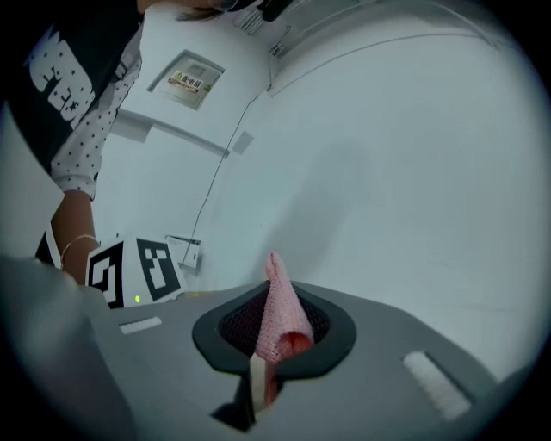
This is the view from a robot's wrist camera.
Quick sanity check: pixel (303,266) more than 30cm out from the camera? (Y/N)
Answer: Y.
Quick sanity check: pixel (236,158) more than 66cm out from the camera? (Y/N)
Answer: Y.
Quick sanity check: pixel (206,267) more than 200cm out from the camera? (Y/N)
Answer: N.
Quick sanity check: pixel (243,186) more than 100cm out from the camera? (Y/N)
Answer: N.
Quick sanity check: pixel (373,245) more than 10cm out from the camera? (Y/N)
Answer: Y.
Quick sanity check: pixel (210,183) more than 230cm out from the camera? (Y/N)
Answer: N.
